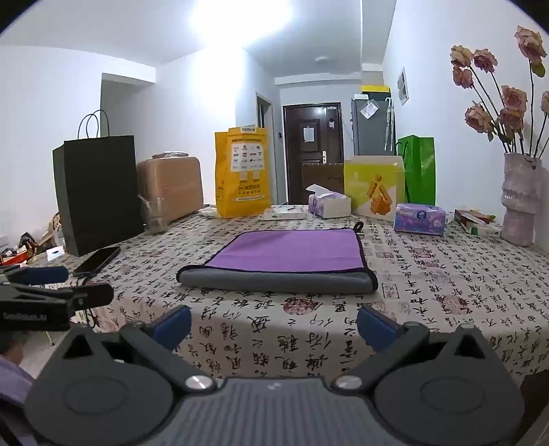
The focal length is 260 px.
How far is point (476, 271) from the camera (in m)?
0.354
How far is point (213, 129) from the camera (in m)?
2.991
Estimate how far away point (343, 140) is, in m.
4.616
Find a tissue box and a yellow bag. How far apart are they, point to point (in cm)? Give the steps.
Tissue box: pixel (416, 219), depth ~ 56.7 cm
Yellow bag: pixel (243, 192), depth ~ 84.2 cm
Offset in the image plane ~ 47.4 cm
Depth offset = 84.2 - 56.7 = 27.5 cm
Straight-line distance = sqrt(offset in the image plane**2 + depth offset**2) = sqrt(47.4**2 + 27.5**2) = 54.8 cm
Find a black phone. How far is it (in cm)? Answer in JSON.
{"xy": [100, 259], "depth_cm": 49.9}
